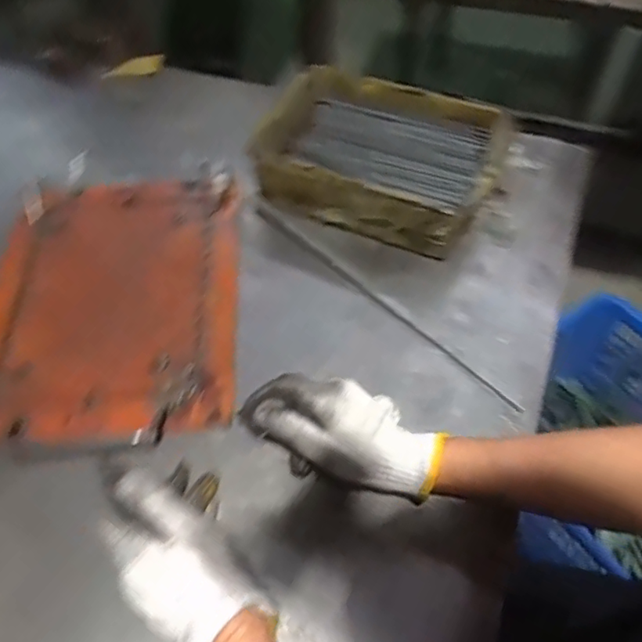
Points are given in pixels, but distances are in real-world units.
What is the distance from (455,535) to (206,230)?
1.246 ft

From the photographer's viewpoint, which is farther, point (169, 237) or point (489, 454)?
point (169, 237)

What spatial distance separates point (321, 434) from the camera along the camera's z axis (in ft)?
1.380

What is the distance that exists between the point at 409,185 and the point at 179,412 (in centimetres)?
32.9

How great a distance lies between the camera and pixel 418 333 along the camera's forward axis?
1.749 feet

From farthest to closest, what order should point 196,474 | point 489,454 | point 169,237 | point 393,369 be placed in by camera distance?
1. point 169,237
2. point 393,369
3. point 196,474
4. point 489,454

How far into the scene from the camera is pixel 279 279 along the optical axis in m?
0.565

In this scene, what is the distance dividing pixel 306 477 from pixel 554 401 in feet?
2.822

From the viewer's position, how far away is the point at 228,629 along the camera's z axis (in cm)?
34.7

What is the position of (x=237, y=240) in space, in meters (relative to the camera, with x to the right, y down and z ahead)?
(-0.088, -0.084, 0.591)

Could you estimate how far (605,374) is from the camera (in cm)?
112.3

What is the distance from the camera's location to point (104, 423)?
492 mm

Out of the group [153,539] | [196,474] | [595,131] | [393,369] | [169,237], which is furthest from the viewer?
[595,131]

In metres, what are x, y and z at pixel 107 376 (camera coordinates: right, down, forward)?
(-0.192, 0.050, 0.506)

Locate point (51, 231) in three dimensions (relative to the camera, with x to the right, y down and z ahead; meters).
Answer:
(-0.277, -0.092, 0.577)

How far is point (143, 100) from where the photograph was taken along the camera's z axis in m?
0.740

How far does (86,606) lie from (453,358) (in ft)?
1.167

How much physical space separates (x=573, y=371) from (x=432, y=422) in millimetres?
779

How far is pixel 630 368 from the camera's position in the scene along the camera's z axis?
42.74 inches

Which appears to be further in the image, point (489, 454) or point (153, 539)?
point (489, 454)

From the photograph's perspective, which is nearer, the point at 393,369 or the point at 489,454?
the point at 489,454

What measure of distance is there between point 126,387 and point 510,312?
0.368 metres

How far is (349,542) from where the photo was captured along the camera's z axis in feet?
1.402
